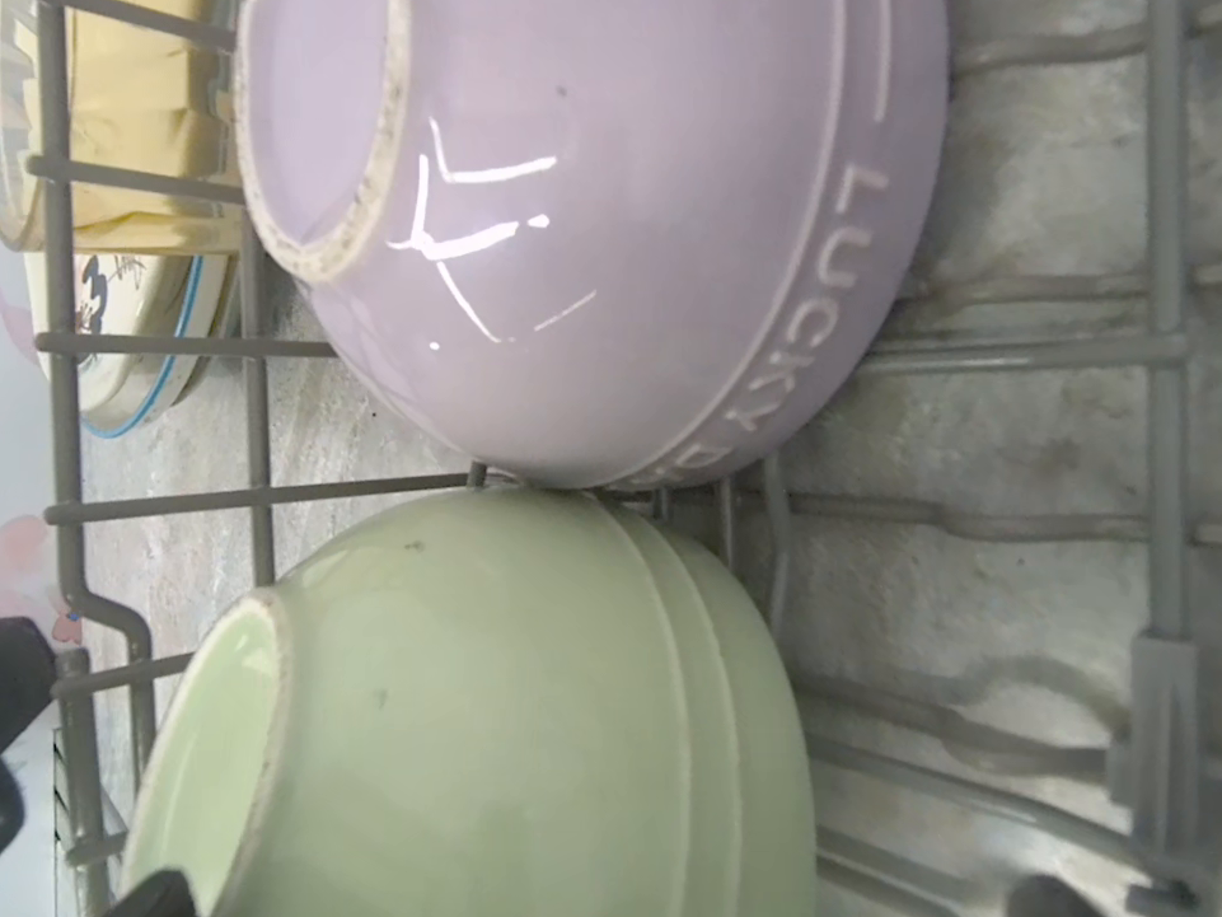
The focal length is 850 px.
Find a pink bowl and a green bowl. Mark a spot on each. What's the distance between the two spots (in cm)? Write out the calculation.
Pink bowl: pixel (597, 23), depth ≈ 9.3 cm
Green bowl: pixel (478, 796), depth ≈ 9.8 cm
Gap across the image ≈ 8.2 cm
Depth gap = 9.8 - 9.3 = 0.5 cm
Straight-line distance = √(gap across the image² + depth gap²) = √(8.2² + 0.5²) = 8.2 cm
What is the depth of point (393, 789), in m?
0.097
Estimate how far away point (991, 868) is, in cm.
12.7
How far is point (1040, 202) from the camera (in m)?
0.118
